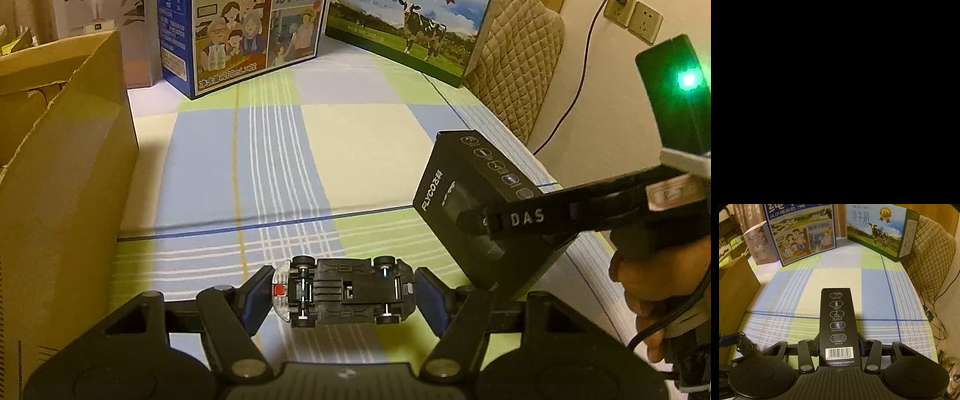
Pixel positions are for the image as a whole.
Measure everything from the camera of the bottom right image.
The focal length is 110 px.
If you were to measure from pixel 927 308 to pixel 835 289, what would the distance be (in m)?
0.689

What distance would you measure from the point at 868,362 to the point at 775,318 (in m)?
0.241

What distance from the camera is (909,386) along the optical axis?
0.037 m

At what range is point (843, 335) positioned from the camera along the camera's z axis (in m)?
0.109

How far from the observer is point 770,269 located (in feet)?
1.179

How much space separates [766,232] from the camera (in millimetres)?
275

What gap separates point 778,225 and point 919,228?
587mm

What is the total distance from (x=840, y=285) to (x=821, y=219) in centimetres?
24.9

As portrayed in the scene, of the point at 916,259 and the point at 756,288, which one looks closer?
the point at 756,288

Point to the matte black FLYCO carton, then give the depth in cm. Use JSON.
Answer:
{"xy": [838, 324], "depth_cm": 11.6}

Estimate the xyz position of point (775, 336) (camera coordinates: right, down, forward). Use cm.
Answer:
(-13.7, 6.1, 20.6)

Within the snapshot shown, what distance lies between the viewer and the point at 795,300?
26.0 cm

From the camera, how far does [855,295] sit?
26.0 cm

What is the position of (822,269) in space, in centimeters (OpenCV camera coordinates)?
(-5.3, -11.6, 32.4)

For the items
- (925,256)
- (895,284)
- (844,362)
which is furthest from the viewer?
(925,256)

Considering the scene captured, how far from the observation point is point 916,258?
16.98 inches

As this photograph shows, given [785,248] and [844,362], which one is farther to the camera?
[785,248]

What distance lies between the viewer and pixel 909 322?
0.209 metres
